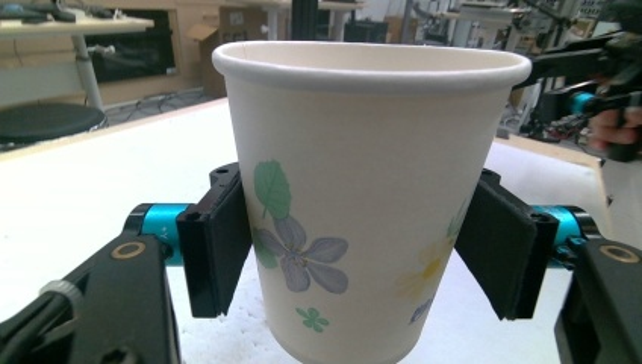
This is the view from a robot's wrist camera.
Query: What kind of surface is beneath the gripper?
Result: A white tabletop
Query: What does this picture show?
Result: A black gripper with teal parts holds a white floral paper cup over a white table in a cluttered workspace.
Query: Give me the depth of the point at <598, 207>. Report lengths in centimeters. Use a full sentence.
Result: The camera is separated from the point at <598, 207> by 33.3cm.
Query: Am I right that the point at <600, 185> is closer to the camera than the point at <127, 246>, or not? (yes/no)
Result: No
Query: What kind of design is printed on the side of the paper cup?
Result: The cup is printed with flowers and green leaves.
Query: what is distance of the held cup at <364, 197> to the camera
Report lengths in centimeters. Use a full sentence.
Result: From the viewpoint of this photo, the held cup at <364, 197> is 6.3cm away.
